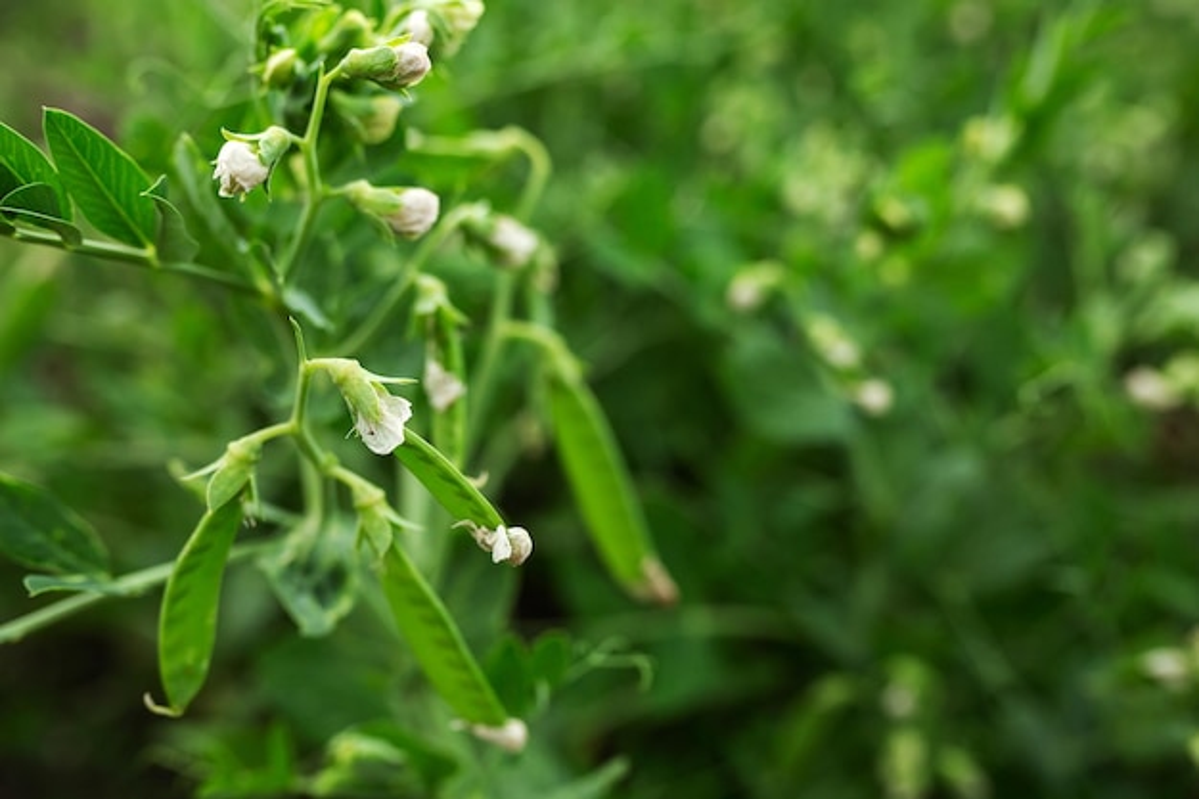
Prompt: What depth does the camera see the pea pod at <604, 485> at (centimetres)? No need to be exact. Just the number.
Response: 46

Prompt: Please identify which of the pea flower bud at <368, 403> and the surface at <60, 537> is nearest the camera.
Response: pea flower bud at <368, 403>

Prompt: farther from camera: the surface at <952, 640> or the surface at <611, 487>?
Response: surface at <952, 640>

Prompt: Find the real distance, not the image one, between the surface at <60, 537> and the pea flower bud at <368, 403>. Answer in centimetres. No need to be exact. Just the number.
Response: 10

